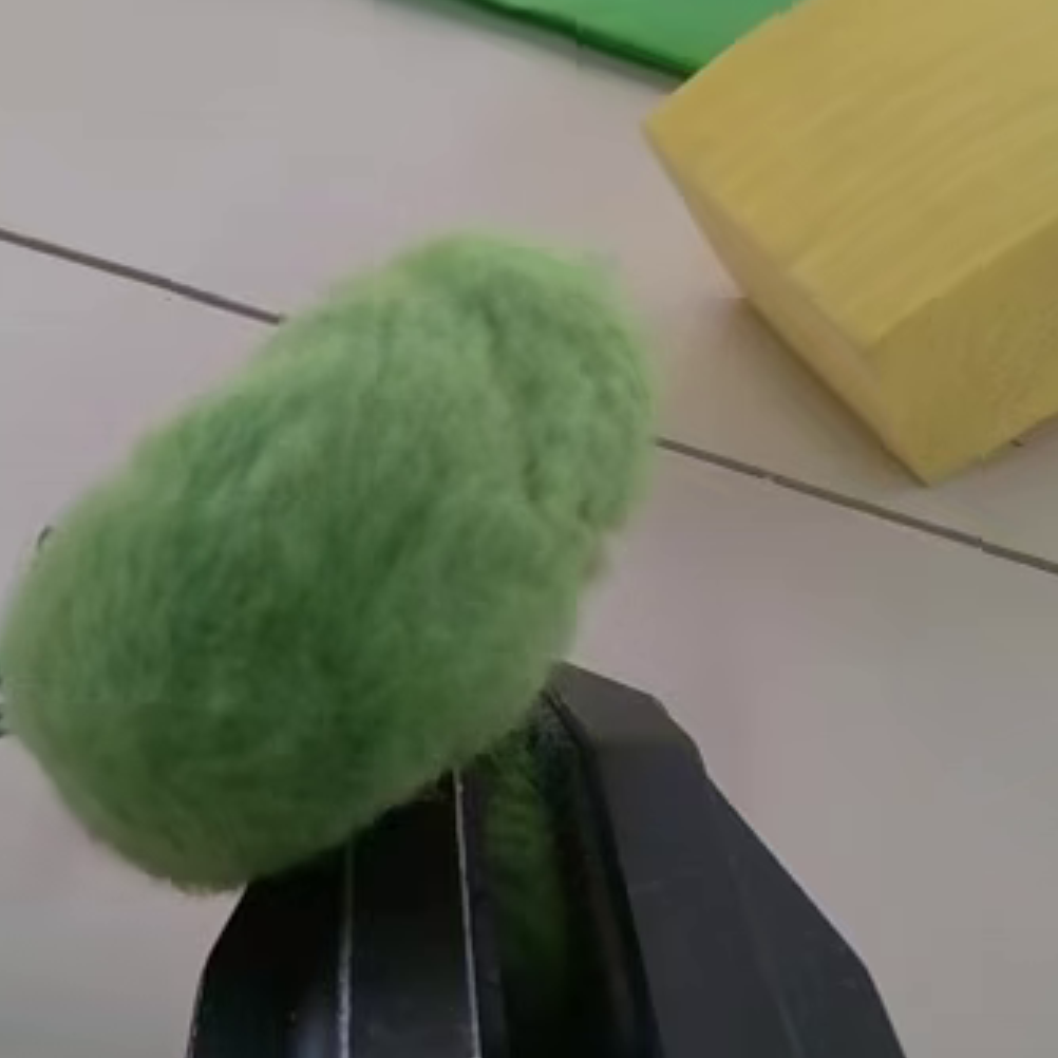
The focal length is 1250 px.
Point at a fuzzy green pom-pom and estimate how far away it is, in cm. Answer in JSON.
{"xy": [343, 555], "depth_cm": 6.3}
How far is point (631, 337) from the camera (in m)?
0.07
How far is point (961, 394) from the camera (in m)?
0.18
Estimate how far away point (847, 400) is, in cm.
18.4
